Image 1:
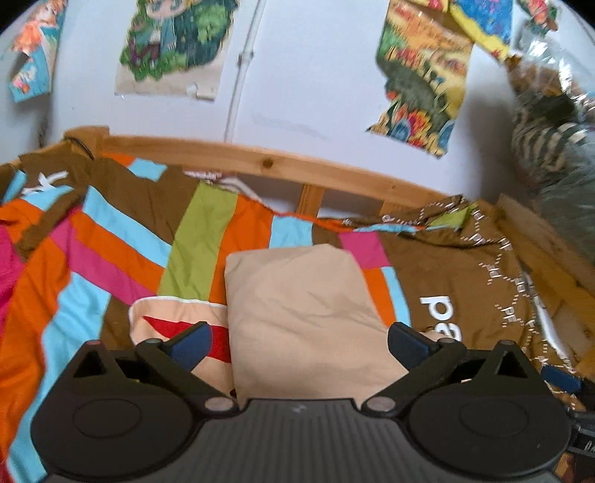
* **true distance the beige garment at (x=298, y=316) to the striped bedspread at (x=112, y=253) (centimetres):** 25.6
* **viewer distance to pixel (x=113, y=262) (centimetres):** 30.2
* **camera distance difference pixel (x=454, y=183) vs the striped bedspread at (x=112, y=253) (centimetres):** 38.9
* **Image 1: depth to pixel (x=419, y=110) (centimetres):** 57.5
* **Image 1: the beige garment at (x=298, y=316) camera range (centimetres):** 30.9
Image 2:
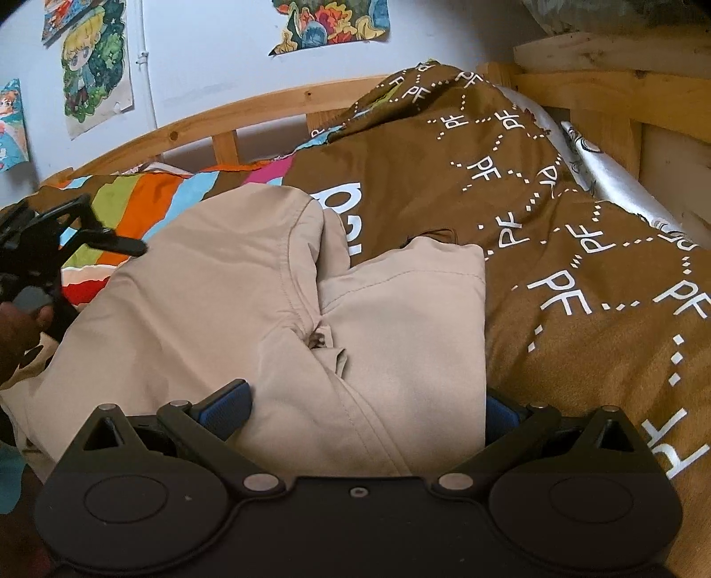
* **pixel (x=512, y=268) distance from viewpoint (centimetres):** 19.5
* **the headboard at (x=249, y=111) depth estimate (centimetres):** 51.3
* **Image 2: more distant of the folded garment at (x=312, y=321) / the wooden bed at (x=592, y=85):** wooden bed
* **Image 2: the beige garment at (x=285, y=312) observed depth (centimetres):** 15.8
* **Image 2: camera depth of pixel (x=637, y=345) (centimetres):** 9.9
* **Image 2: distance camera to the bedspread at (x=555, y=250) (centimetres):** 18.5
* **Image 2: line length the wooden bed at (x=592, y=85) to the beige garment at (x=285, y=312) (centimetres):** 40.6
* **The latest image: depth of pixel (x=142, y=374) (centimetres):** 12.6
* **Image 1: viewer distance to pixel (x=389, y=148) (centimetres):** 62.4
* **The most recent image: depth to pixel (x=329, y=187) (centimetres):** 38.1
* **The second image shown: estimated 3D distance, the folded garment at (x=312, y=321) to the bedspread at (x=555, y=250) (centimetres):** 15.6
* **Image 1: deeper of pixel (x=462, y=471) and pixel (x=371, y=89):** pixel (x=371, y=89)
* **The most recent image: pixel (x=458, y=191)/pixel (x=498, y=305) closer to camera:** pixel (x=498, y=305)
